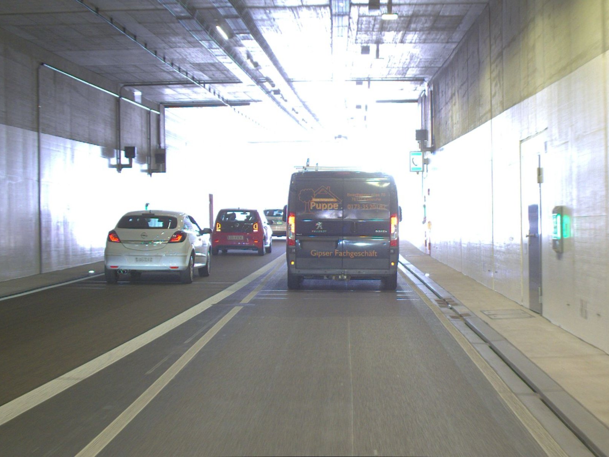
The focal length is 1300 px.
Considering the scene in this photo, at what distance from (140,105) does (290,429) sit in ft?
98.3

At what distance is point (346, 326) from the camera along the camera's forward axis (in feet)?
55.0

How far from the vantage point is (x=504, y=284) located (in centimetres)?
2314

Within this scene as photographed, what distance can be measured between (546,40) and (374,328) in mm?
4623

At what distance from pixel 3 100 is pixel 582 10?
13.1 m

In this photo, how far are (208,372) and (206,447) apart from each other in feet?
12.7

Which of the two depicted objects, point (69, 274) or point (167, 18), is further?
point (69, 274)

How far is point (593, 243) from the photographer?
14.4 meters

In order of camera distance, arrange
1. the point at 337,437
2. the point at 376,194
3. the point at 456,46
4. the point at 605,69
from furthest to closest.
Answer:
the point at 456,46 > the point at 376,194 > the point at 605,69 > the point at 337,437

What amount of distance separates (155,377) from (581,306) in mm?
5739

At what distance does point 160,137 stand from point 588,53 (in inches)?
1116

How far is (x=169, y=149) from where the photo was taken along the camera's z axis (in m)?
43.4

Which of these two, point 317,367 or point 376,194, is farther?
point 376,194

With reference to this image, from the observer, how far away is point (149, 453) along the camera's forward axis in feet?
27.4

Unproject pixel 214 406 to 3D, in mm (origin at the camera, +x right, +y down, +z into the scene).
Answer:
(-718, 1401, 10368)

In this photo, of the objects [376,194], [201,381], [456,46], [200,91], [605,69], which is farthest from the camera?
[200,91]

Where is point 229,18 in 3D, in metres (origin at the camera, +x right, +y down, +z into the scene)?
(-1.39, -3.89, 24.24)

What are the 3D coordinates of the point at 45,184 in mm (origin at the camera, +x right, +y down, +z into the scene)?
(-5450, -914, 27464)

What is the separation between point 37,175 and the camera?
2684 cm

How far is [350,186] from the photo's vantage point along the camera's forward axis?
22.7m

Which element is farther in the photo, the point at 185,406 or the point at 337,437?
the point at 185,406

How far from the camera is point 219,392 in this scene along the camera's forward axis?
1113 centimetres

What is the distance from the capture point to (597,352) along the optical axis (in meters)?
13.5
